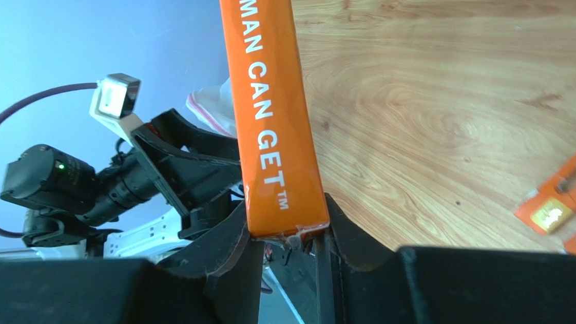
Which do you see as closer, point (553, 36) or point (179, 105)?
point (553, 36)

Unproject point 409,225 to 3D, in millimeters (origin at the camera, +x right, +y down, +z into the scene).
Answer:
(120, 63, 326)

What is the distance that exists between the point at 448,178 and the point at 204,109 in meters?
0.428

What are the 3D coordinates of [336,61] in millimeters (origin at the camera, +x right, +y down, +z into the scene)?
(65, -135, 445)

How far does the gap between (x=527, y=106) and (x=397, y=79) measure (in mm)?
134

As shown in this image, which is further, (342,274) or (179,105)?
(179,105)

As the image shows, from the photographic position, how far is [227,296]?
68mm

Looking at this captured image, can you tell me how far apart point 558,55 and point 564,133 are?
53 mm

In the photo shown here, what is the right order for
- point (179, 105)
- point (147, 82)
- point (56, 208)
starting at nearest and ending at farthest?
point (56, 208)
point (147, 82)
point (179, 105)

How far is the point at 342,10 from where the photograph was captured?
436mm

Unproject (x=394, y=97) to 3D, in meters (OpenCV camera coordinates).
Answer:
(0.113, -0.069, 0.351)

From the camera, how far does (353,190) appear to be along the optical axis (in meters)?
0.401

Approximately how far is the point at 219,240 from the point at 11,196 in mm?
332

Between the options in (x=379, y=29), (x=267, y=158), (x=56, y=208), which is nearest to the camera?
(x=267, y=158)

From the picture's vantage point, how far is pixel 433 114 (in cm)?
30.7

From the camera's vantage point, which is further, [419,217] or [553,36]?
[419,217]

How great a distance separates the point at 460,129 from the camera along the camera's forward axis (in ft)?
0.927

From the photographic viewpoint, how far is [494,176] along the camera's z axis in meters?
0.256

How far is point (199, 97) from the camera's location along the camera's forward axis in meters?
0.623

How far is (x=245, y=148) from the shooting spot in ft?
0.353

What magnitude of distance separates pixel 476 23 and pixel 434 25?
0.143 ft

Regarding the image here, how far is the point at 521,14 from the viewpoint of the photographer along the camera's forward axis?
24.2 centimetres

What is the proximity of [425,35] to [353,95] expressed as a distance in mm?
114
